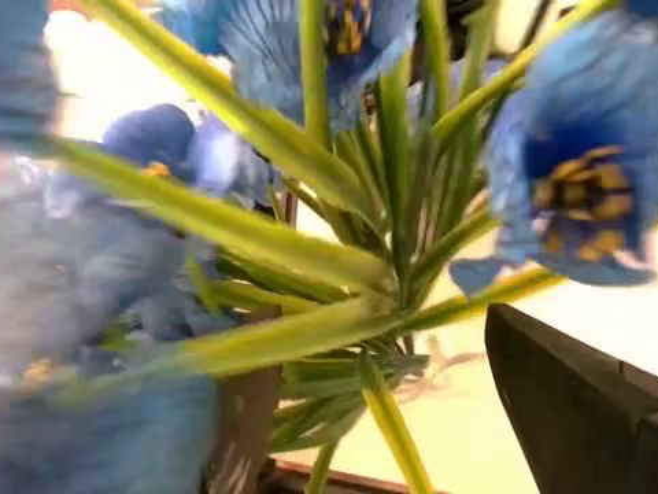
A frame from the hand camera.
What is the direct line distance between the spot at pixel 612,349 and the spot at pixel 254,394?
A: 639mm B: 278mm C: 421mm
B
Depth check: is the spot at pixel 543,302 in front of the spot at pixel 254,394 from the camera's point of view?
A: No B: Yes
A
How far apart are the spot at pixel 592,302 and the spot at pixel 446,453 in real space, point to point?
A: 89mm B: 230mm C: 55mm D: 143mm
D
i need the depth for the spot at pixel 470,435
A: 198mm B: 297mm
B
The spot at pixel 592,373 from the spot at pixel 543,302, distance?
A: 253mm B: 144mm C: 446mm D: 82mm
A
